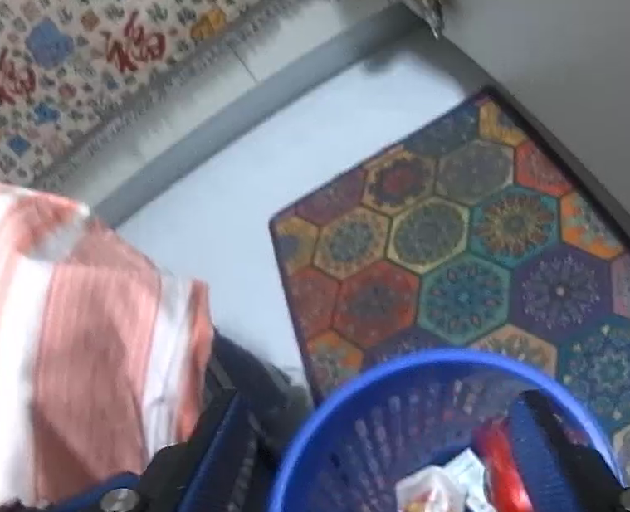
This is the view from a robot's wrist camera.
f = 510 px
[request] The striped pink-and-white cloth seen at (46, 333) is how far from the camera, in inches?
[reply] 11.1 inches
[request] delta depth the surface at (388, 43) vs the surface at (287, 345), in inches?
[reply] 11.6 inches
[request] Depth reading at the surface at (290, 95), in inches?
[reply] 42.8 inches
